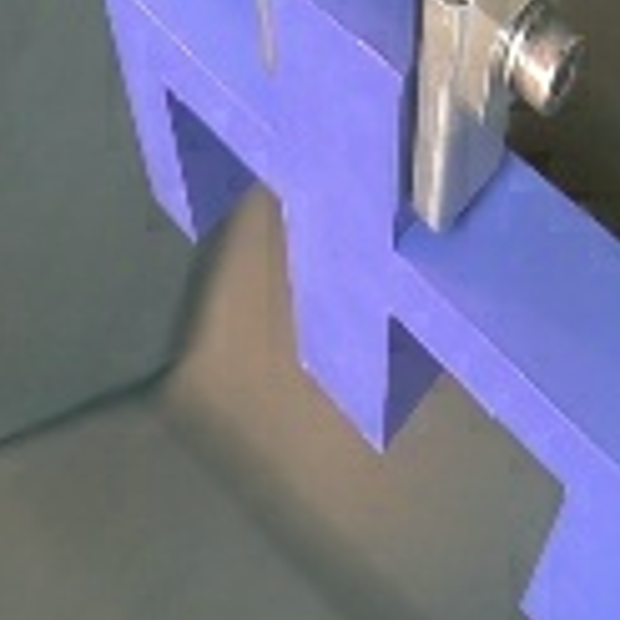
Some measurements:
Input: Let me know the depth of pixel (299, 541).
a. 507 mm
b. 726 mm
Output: a
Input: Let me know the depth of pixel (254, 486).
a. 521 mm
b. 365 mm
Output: a
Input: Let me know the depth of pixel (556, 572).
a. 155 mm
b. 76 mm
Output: a
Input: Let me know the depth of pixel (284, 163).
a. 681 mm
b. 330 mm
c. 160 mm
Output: c
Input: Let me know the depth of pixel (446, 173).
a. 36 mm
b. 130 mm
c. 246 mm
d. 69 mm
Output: b
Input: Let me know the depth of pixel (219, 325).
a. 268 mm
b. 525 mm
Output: b
